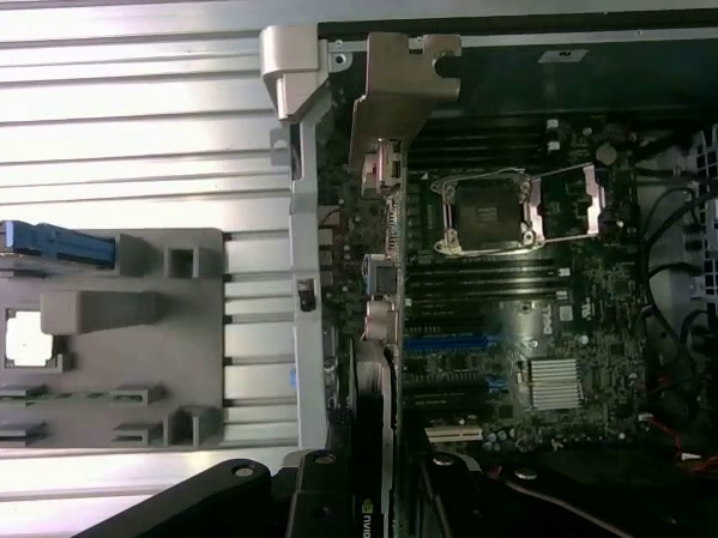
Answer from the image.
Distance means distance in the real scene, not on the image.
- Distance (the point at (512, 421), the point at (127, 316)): 13.4 inches.
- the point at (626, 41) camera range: 11.5 inches.
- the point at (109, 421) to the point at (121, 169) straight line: 9.3 inches.
